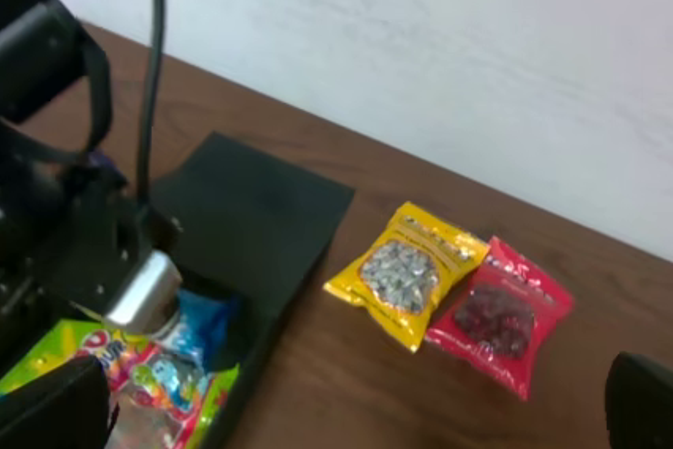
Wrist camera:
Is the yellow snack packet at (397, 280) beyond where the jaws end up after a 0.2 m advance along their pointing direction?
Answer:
yes
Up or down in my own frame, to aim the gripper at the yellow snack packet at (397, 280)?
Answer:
down
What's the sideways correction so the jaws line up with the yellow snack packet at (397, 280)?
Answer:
right by 0.047 m
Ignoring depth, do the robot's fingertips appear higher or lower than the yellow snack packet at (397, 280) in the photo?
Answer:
lower
